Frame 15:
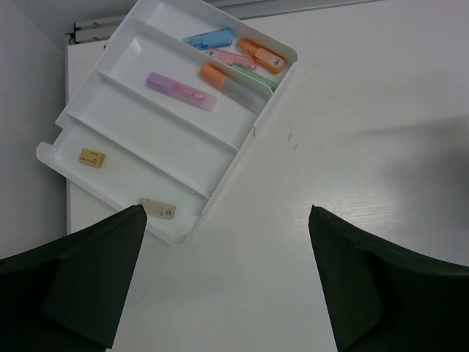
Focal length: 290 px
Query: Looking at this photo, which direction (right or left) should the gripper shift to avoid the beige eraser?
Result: Right.
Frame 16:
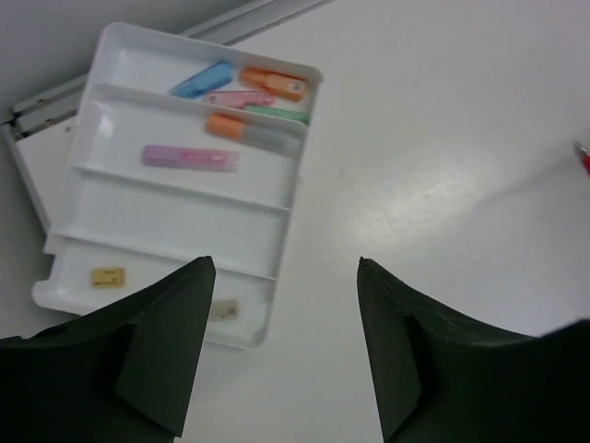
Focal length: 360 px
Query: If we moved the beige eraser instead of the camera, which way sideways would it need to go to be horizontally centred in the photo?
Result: Right.
